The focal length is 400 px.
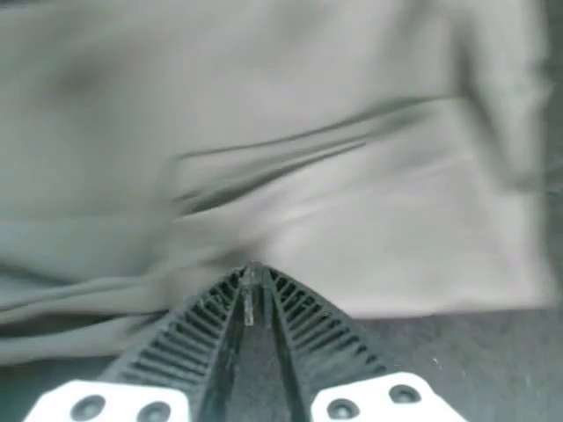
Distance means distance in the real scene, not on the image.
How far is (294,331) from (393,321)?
7.2 centimetres

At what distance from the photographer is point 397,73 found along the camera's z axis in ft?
0.525

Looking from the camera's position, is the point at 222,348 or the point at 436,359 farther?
the point at 436,359

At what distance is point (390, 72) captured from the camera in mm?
160

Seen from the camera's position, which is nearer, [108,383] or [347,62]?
[108,383]

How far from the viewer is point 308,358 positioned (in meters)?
0.088

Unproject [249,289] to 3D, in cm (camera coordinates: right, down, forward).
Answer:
(-1.2, 2.3, 11.7)

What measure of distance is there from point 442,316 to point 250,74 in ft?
0.409

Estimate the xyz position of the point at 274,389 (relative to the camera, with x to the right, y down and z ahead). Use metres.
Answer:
(-0.006, 0.072, 0.160)

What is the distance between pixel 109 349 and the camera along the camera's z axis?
5.91 inches

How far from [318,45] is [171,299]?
117 millimetres

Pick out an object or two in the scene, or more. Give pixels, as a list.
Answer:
- shirt [308,132]

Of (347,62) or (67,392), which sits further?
(347,62)

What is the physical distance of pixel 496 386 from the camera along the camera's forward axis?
0.513 feet

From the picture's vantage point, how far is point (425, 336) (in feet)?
0.521

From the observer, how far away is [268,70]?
162mm

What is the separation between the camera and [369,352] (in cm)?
8.8

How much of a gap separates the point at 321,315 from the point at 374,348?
0.055ft
